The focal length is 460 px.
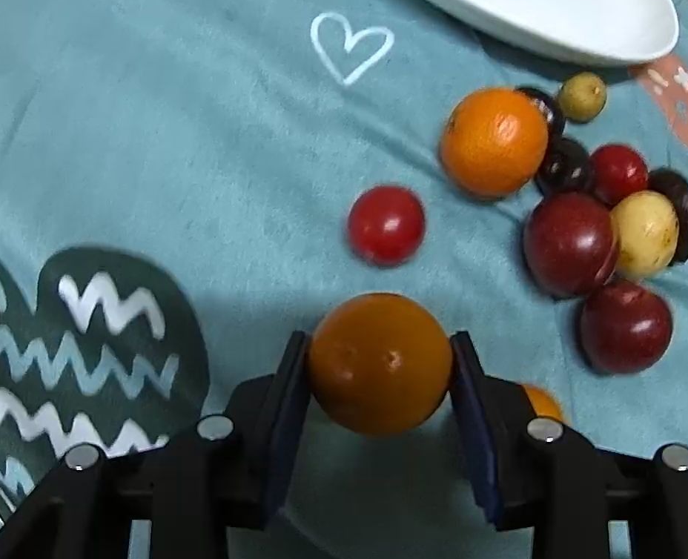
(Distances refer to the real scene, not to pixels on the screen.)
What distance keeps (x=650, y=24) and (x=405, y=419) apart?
1.051ft

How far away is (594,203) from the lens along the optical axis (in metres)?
0.16

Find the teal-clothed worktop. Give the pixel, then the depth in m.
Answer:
[156,53], 0.187 m

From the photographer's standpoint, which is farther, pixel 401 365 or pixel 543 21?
pixel 543 21

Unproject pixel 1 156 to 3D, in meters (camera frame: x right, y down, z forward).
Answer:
(-0.157, -0.049, 0.158)

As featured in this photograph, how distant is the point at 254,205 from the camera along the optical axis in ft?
0.57

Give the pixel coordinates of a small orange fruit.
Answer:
[542, 399]

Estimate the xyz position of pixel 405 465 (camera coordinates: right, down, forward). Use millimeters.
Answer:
(20, 66, 150)

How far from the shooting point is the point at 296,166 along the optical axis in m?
0.18

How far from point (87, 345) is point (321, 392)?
8.9 cm

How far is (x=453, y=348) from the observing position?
0.372 feet

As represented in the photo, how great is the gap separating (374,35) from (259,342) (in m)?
0.16

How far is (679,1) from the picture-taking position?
0.907 ft

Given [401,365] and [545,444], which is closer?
[545,444]

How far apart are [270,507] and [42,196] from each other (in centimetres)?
15.7

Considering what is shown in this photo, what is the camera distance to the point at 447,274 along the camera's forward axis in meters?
0.17

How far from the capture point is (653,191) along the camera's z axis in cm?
16.4

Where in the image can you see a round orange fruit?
(380, 362)

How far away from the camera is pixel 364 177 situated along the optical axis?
0.18m

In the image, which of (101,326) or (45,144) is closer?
(101,326)
